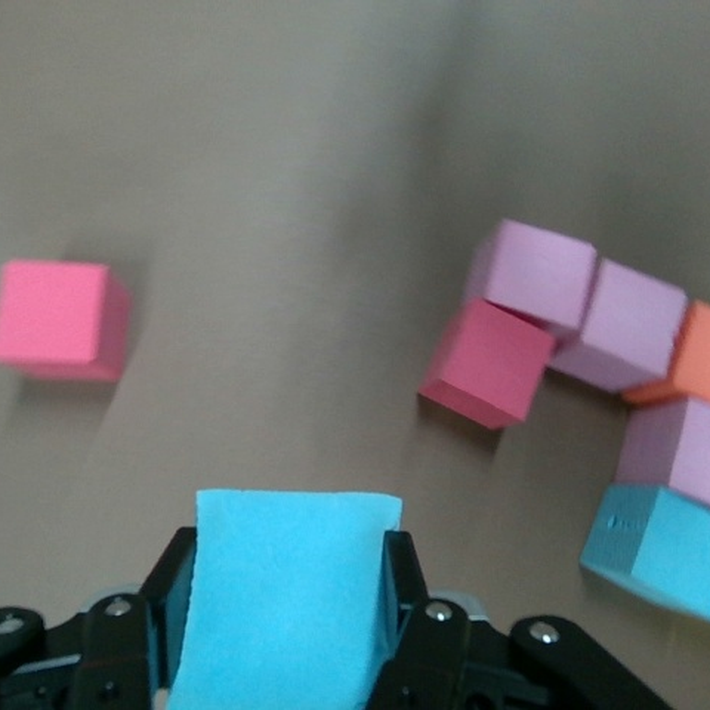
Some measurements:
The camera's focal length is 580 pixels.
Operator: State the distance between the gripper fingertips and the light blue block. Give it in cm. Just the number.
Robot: 2.6
